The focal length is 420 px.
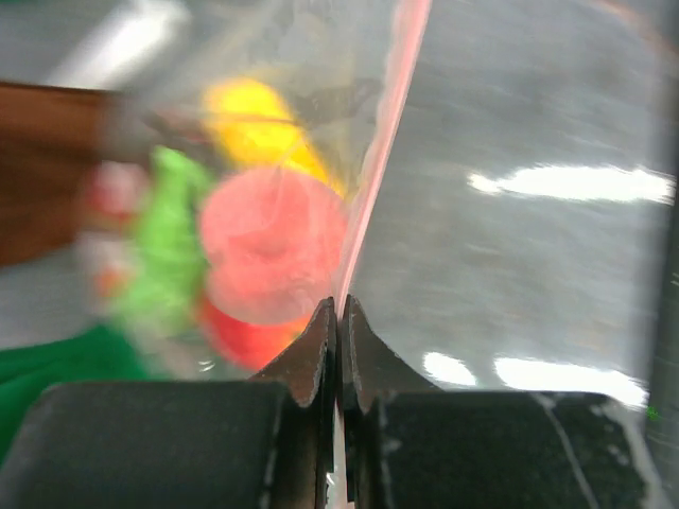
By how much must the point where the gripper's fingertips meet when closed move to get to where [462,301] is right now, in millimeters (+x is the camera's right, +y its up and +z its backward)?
(96, -18, -189)

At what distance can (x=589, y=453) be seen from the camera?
0.101 feet

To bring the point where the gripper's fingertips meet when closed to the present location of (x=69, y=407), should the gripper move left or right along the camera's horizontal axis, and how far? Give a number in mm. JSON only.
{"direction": "left", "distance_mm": 20}

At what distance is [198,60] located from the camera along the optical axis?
1.266ft

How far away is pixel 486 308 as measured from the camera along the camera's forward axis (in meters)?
0.334

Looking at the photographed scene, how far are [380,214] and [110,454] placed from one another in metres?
0.327

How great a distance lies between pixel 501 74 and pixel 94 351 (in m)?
0.437

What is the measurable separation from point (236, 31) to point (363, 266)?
0.796 feet

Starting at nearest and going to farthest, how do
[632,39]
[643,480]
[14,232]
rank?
[643,480] < [632,39] < [14,232]

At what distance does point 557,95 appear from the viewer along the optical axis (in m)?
0.316

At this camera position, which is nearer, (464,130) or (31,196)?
(464,130)

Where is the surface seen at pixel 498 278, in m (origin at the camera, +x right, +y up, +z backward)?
(0.121, -0.018, -0.331)

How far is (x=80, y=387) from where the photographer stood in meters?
0.034

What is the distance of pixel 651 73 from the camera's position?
30.1 centimetres

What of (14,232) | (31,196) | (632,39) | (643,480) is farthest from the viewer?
(14,232)

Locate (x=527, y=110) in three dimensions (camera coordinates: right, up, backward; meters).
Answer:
(0.141, 0.113, -0.321)

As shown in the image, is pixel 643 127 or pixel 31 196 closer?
pixel 643 127

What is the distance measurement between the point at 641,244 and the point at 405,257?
0.575 feet

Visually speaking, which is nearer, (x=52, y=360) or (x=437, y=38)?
(x=437, y=38)

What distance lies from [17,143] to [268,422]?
1.140 ft

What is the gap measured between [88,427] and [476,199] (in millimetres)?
330

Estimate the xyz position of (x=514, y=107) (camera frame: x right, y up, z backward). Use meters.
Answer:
(0.132, 0.116, -0.323)

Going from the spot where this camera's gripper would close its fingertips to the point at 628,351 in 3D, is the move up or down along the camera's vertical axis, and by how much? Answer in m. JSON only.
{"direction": "down", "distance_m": 0.054}

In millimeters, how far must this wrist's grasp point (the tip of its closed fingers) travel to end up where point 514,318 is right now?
227

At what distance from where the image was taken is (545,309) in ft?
1.062

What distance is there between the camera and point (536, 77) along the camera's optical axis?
1.045ft

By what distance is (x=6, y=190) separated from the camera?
1.142 feet
